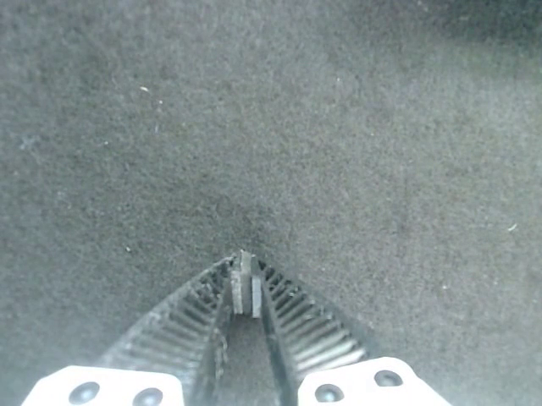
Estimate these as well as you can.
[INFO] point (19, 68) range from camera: 12.3 cm
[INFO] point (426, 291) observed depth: 12.5 cm
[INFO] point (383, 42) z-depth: 12.3 cm
